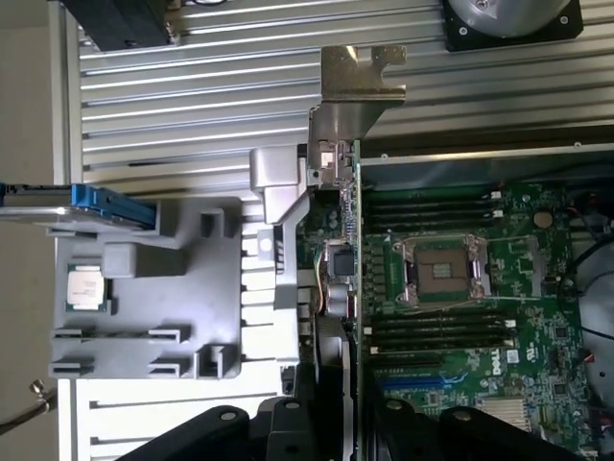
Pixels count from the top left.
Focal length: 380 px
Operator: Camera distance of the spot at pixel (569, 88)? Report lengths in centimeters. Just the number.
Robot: 44.3
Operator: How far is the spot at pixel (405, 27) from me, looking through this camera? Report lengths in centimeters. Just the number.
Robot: 46.2
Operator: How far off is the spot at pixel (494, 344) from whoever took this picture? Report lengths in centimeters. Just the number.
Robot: 39.0
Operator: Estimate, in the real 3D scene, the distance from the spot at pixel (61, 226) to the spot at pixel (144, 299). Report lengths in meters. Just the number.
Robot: 0.121
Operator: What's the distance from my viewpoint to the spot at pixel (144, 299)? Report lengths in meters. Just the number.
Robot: 0.436
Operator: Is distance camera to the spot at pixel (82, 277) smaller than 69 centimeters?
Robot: Yes.
